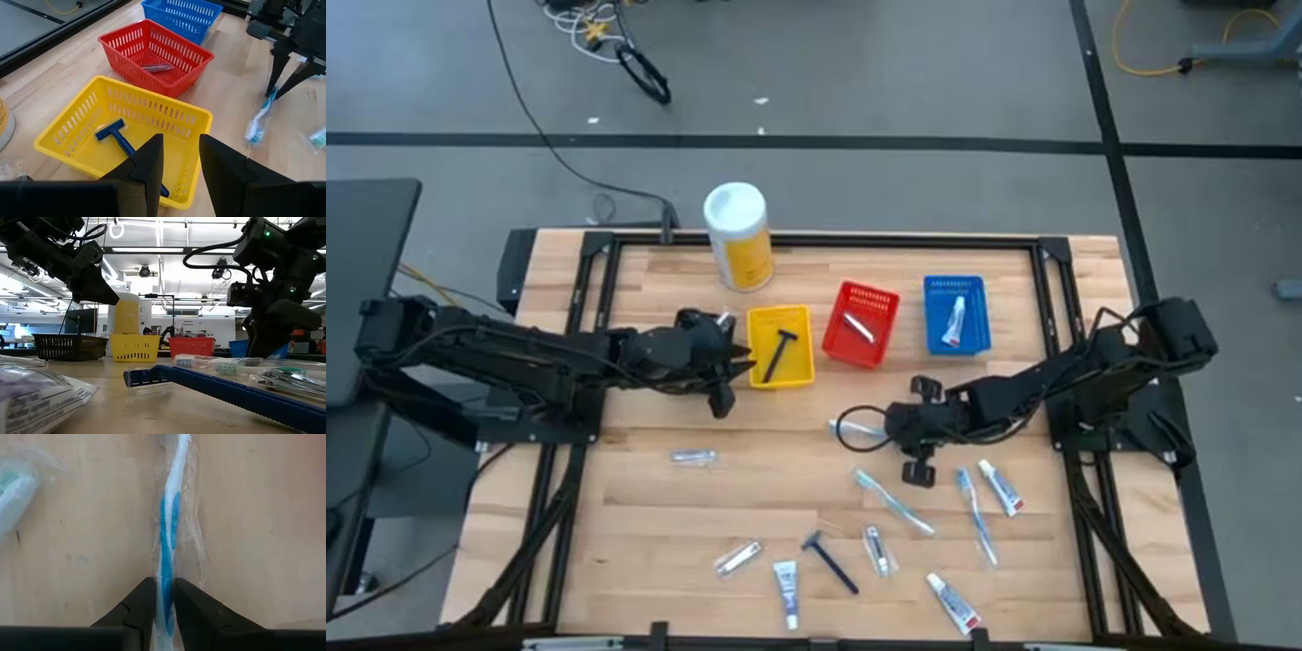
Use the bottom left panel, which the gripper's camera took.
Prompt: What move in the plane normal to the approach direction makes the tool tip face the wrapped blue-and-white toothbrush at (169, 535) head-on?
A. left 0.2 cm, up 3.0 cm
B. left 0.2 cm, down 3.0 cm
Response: A. left 0.2 cm, up 3.0 cm

